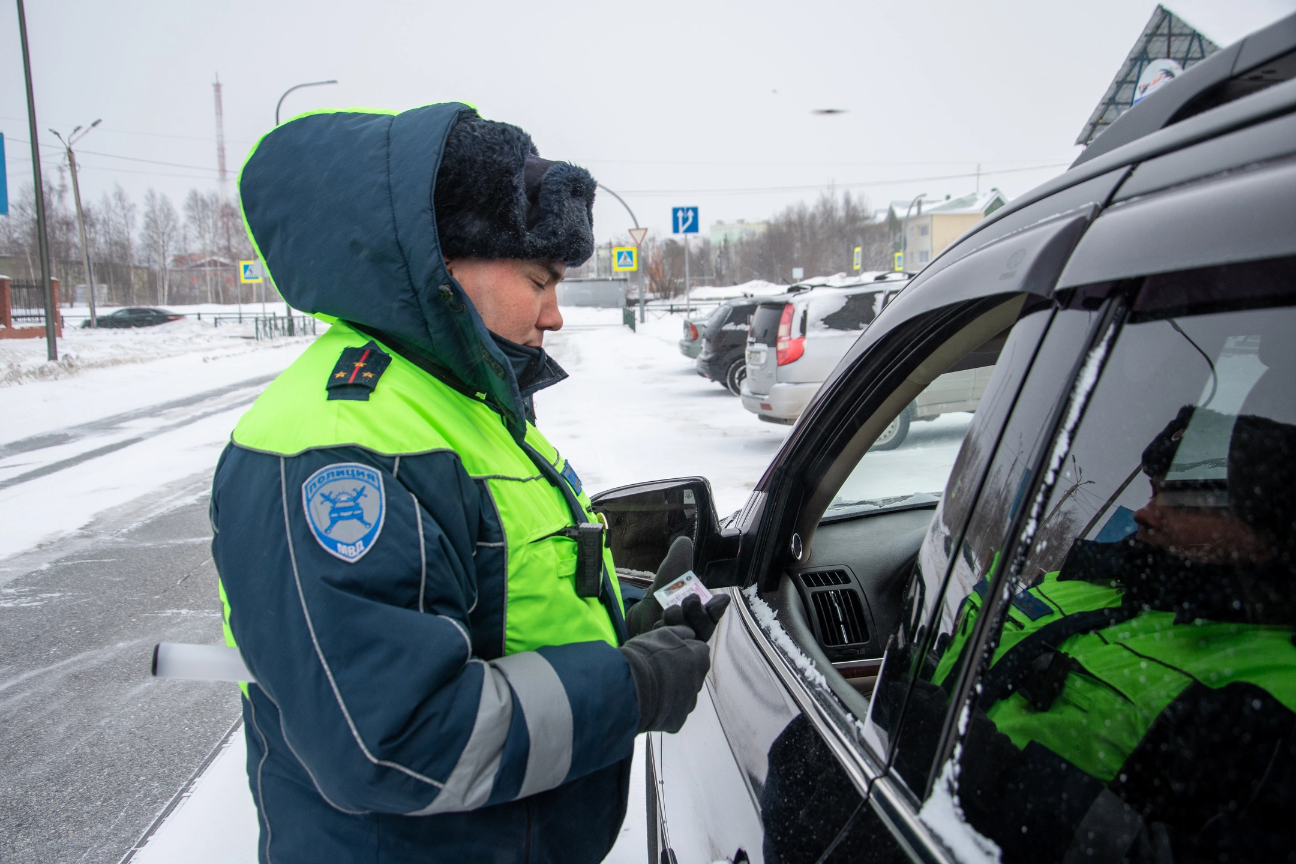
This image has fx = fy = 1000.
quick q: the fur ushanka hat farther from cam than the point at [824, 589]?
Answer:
No.
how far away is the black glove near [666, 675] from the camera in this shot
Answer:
4.7 ft.
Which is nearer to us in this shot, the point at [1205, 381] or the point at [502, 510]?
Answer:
The point at [1205, 381].
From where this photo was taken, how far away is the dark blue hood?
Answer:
4.3 ft.
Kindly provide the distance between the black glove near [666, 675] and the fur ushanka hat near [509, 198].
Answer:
2.4 ft.
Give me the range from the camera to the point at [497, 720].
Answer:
4.0 ft.
